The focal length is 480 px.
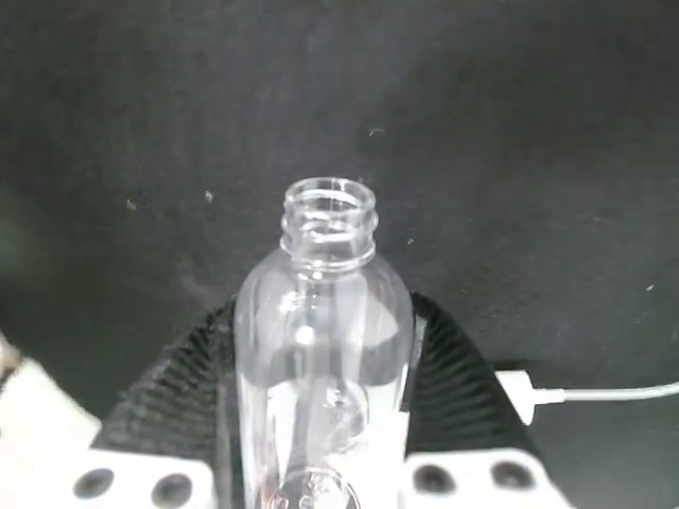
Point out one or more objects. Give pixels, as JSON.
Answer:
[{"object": "clear plastic bottle", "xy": [330, 351]}]

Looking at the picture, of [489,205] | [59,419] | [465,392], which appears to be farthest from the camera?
[59,419]

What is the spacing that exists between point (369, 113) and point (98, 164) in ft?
0.318

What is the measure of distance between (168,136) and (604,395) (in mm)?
228

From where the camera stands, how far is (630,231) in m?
0.183

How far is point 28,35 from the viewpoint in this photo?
0.483 ft

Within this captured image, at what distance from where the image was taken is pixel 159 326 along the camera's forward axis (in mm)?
212

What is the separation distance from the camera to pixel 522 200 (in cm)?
17.6

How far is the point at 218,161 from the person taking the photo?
6.67 inches

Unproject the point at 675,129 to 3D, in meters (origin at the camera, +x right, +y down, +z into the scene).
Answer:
(0.114, -0.040, 0.161)

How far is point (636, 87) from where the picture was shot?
15.4 centimetres

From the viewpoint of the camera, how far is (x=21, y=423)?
248 mm

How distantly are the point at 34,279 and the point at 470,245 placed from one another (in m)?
0.177

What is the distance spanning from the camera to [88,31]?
0.147 meters

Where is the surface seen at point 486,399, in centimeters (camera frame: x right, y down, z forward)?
(3.0, 2.9, 9.4)

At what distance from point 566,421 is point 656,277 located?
0.302ft

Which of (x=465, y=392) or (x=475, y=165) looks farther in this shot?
(x=475, y=165)

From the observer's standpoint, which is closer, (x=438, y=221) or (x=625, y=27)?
(x=625, y=27)
